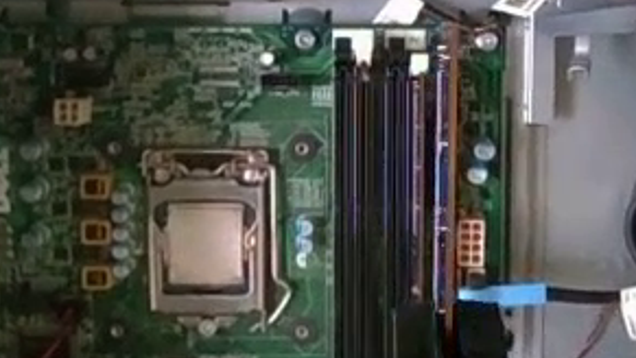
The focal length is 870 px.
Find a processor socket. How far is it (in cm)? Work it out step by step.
Pixel: (210, 197)
Edge pixels: (207, 150), (214, 315)
Span in the image = sqrt((214 - 207)^2 + (315 - 150)^2) = 165 px
True span: about 6.7 cm
Distance from the camera = focal length * true span / span in the image = 870 * 6.7 / 165 = 35.3 cm
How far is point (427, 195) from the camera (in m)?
0.339
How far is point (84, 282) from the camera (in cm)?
34.2
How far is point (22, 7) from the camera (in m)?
0.350
